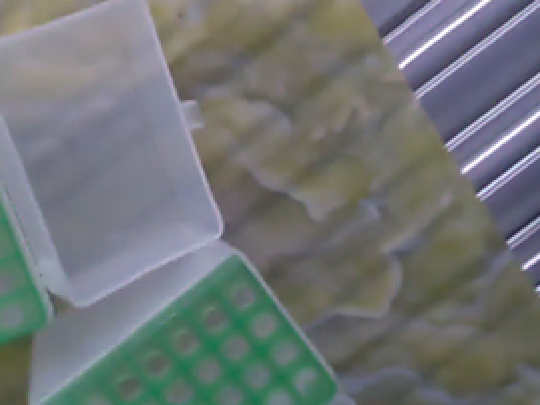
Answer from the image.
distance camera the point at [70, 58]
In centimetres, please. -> approximately 50.6 centimetres
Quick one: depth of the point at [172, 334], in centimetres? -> approximately 41.1 centimetres
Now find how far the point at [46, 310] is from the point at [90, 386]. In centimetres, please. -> approximately 4.2 centimetres
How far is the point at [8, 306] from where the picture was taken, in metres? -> approximately 0.386 metres
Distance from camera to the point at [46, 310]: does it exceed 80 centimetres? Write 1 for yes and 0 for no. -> 0
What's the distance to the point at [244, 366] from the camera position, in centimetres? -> approximately 42.1 centimetres
